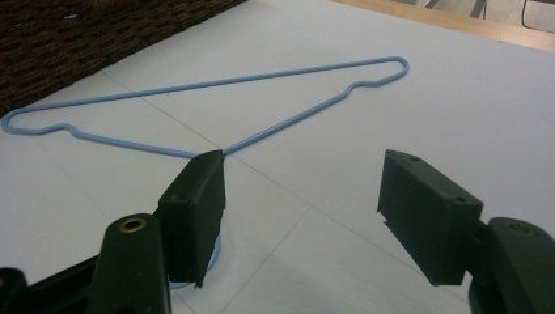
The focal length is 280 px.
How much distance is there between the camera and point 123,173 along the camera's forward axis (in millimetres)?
218

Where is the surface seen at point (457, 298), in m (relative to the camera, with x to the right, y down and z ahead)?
(0.094, 0.074, 0.147)

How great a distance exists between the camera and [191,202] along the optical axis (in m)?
0.07

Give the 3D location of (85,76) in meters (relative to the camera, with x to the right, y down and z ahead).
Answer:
(-0.209, -0.089, 0.309)

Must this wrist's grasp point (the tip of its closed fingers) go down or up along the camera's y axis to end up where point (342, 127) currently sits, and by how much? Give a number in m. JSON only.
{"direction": "up", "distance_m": 0.033}

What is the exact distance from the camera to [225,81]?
11.35 inches

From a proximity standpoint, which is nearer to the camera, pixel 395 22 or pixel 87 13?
pixel 87 13

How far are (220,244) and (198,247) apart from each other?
109mm

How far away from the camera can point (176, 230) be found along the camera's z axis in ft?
0.23

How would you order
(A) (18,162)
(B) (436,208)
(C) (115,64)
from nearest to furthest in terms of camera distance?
(B) (436,208)
(A) (18,162)
(C) (115,64)

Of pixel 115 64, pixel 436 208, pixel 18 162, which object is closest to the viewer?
pixel 436 208

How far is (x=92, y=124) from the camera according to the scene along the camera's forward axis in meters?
0.26

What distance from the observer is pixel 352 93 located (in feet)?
0.87

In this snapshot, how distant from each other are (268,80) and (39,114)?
0.734 feet

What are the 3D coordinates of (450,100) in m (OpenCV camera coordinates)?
(0.155, -0.051, 0.251)

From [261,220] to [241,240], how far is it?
18 millimetres

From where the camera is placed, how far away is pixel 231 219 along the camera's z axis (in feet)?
0.61

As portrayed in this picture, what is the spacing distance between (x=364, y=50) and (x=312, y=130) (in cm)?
14.1

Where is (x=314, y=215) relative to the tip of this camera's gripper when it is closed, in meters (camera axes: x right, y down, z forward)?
(0.016, 0.029, 0.072)

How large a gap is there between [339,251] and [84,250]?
158 millimetres

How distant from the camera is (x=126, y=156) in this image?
229 millimetres

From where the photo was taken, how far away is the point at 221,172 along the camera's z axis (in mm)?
97

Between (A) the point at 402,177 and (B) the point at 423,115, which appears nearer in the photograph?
(A) the point at 402,177

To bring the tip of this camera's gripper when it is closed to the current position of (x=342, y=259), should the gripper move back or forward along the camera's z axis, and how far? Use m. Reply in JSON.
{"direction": "forward", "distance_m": 0.052}

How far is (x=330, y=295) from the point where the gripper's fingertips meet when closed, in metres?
0.08

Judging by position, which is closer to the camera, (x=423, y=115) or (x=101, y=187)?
(x=101, y=187)

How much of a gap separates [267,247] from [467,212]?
0.403ft
